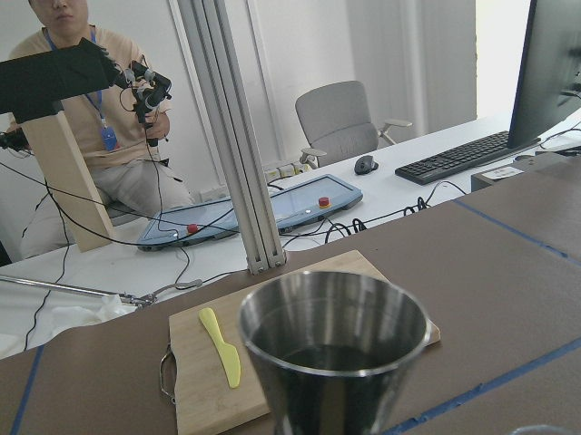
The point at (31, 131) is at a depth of 43.9 inches.
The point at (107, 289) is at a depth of 40.4 inches.
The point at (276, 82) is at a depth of 102.1 inches.
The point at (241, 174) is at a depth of 26.5 inches.
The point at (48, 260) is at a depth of 49.6 inches.
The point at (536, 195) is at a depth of 31.5 inches.
